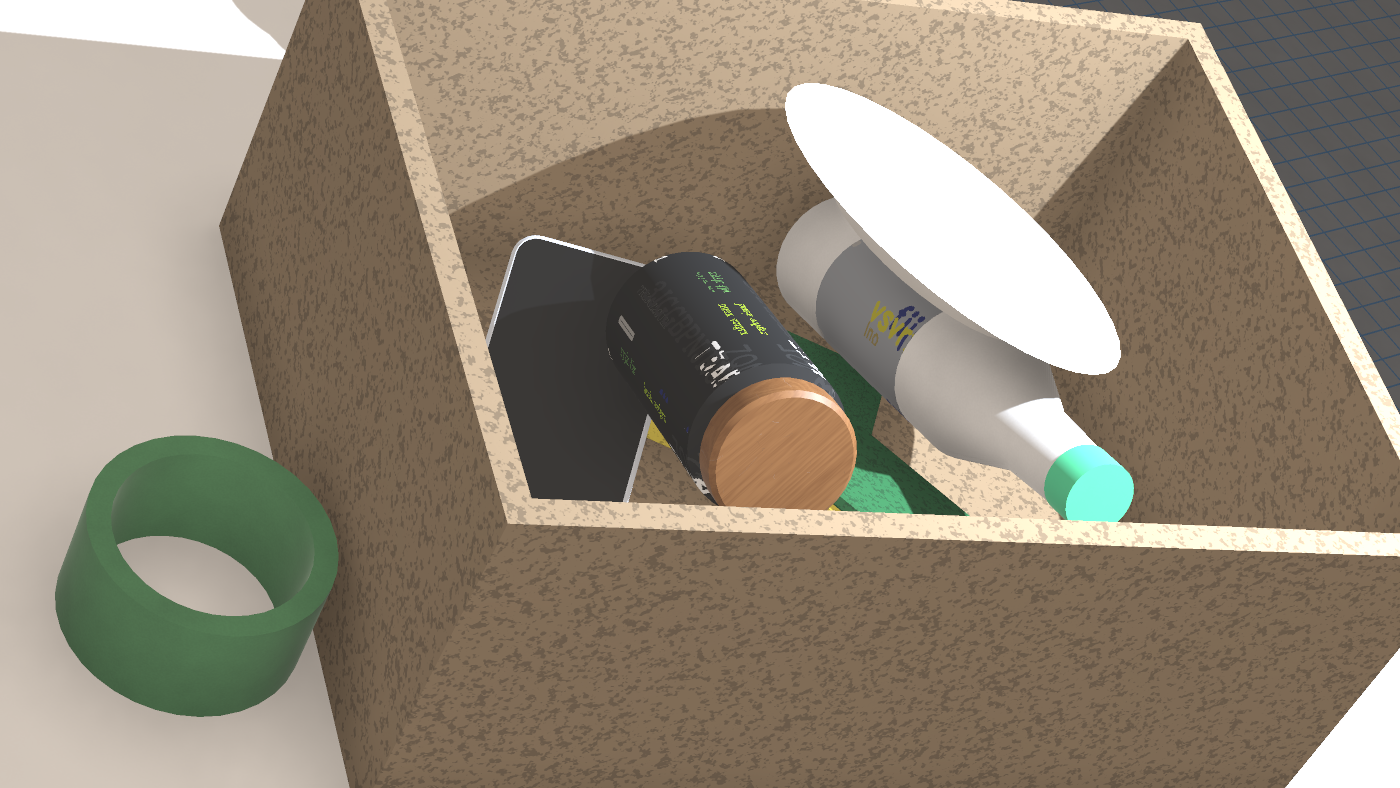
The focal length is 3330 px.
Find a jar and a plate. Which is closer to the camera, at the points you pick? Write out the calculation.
Jar: at (729, 386), depth ≈ 119.8 cm
Plate: at (951, 230), depth ≈ 137.6 cm
Comparison: 119.8 < 137.6
Answer: jar
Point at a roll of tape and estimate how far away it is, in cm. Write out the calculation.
Position in the image: (220, 516)
Opposite edges: (146, 706), (246, 447)
Size in pixels = √((246 − 146)² + (706 − 447)²) = 278 px
Physical size ≈ 10.5 cm
Depth = focal length × physical size / size in pixels = 3330 × 10.5 / 278 = 125.8 cm
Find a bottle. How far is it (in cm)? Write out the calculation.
Position in the image: (945, 371)
Opposite edges: (915, 426), (985, 335)
Size in pixels = √((985 − 915)² + (426 − 335)²) = 115 px
Physical size ≈ 4.7 cm
Depth = focal length × physical size / size in pixels = 3330 × 4.7 / 115 = 136.1 cm
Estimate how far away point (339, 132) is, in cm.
126.4
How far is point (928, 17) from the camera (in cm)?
139.0
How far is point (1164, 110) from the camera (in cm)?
145.7
